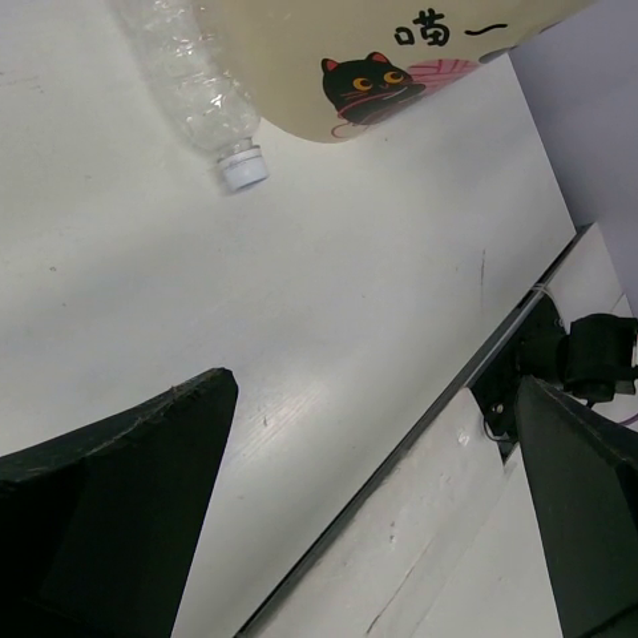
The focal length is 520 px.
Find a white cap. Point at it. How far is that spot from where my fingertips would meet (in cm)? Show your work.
Where the fingertips would meet: pixel (373, 382), depth ≈ 14.9 cm
White cap: pixel (242, 169), depth ≈ 36.0 cm
Ahead = object depth − fingertip depth = 36.0 − 14.9 = 21.1 cm
Right of the fingertips ≈ -9.9 cm
Down from the fingertips ≈ -12.3 cm
Straight-line distance = √(ahead² + right² + down²) = √(21.1² + (-9.9)² + (-12.3)²) = 26.4 cm
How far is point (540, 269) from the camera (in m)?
0.681
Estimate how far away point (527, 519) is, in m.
0.631
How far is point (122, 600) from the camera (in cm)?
9.2
